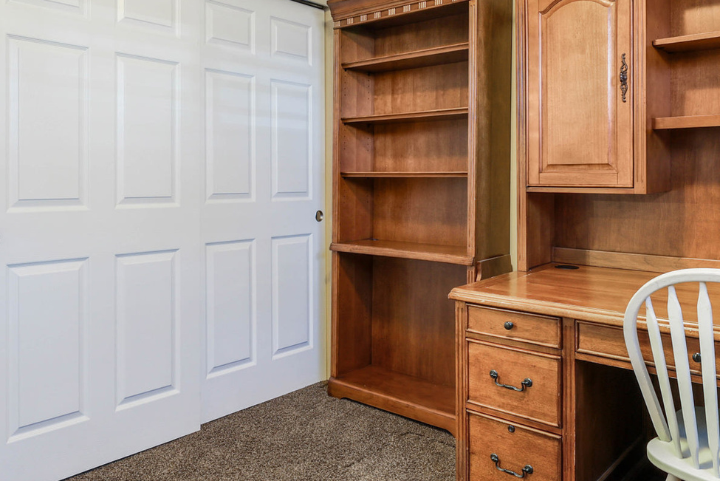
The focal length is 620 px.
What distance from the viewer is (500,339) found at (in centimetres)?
211

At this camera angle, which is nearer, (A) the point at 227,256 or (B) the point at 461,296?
(B) the point at 461,296

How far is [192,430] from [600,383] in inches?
69.0

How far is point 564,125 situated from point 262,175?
4.93 ft

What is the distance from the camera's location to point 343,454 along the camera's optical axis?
268 cm

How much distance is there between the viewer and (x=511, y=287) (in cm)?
223

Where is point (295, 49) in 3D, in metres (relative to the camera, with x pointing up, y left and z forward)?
(1.04, 0.36, 3.25)

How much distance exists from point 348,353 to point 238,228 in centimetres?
98

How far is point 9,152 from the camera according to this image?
2.16 metres

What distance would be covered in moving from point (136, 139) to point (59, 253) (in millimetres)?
556

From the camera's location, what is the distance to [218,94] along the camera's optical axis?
2.88 meters

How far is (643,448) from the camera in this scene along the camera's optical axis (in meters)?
2.61

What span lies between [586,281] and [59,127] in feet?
6.83

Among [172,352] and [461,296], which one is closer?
[461,296]

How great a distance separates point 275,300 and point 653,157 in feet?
6.27

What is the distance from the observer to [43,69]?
2218 millimetres

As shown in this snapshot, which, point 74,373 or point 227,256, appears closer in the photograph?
point 74,373

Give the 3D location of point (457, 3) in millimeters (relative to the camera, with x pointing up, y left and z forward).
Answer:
(1106, -445, 2802)

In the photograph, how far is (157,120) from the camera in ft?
8.50

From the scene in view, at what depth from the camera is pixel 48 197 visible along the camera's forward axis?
89.7 inches

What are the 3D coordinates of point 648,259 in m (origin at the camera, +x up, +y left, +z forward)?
(-0.07, -1.16, 2.56)
